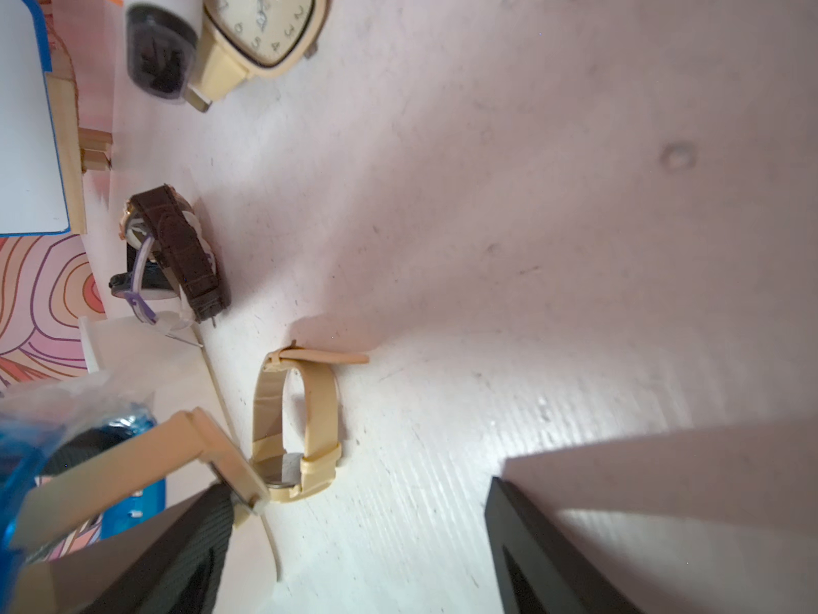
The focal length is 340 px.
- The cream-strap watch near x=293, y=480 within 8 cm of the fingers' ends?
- Yes
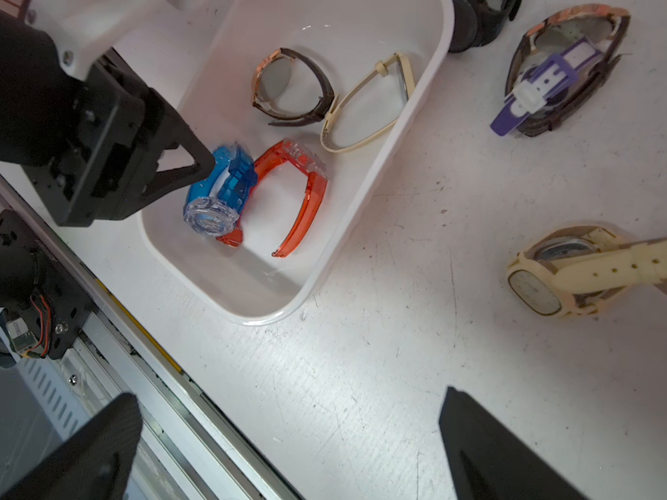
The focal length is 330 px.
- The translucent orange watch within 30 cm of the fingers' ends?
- Yes
